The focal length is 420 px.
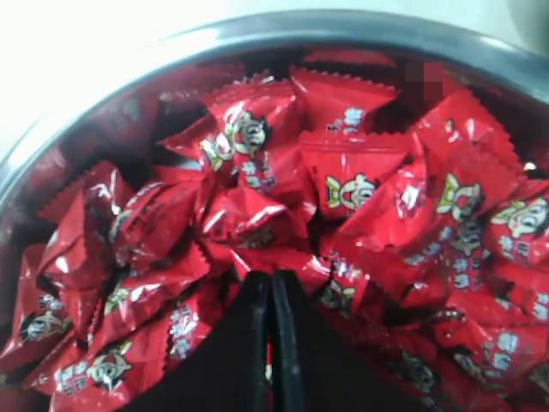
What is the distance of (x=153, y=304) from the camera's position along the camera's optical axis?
0.134m

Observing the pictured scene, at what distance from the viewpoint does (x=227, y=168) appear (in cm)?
12.8

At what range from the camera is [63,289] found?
0.134 meters

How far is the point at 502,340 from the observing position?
4.36 inches

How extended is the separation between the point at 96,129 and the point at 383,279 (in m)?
0.095

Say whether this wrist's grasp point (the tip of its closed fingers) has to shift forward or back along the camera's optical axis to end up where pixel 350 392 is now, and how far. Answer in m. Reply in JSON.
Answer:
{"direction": "back", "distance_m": 0.057}

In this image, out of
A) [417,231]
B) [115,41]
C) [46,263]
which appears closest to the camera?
[417,231]

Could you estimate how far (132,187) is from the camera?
0.142 m

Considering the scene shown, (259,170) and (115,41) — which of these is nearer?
(259,170)

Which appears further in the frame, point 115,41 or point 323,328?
point 115,41

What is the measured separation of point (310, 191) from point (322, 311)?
1.40 inches

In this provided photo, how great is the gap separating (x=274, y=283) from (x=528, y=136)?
72 millimetres

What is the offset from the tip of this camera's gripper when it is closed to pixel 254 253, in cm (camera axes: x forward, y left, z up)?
(1.2, 0.5, 1.1)

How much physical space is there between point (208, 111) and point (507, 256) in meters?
0.092

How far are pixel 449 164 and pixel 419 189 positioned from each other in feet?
0.033

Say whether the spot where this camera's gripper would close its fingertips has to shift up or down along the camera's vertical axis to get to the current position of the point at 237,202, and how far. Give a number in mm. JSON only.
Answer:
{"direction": "up", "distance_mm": 27}

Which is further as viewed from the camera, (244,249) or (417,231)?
(244,249)

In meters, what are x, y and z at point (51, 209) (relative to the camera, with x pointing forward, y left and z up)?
(0.138, 0.072, -0.007)

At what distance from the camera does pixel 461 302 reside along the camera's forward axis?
0.390ft

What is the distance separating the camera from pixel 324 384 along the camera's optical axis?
65mm

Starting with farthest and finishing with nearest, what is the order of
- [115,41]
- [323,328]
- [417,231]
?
[115,41]
[417,231]
[323,328]

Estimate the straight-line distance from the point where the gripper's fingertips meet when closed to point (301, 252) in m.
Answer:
0.018

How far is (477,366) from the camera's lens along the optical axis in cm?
11.6

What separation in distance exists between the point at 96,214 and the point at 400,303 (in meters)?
0.096

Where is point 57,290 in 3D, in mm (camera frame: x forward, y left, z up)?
(137, 69, -33)

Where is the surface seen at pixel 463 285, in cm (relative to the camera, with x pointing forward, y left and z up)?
(12.1, -5.4, -2.8)

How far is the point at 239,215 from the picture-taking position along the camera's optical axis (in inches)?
4.85
